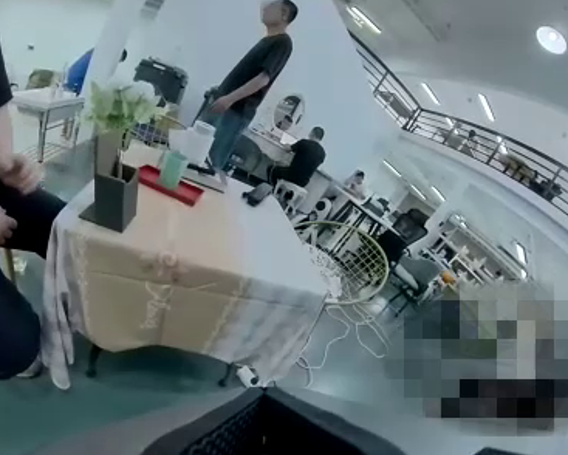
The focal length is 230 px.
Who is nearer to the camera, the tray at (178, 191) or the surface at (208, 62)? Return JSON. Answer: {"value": "tray at (178, 191)"}
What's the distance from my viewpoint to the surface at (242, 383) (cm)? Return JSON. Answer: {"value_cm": 85}
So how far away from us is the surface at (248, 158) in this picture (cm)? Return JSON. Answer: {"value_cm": 280}
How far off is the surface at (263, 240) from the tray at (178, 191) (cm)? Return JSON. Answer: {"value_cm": 28}
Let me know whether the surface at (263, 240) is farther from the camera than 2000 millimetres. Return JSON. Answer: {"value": false}
